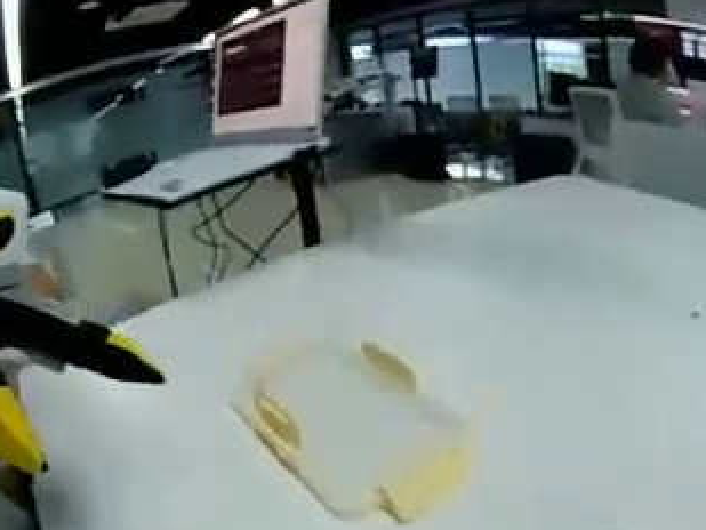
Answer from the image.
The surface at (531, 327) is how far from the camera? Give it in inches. 16.9in
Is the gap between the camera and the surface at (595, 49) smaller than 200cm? no
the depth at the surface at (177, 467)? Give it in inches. 11.6in
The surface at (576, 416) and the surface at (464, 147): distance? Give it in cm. 524.2cm
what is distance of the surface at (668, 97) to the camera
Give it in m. 1.914m
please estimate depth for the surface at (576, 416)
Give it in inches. 11.9in
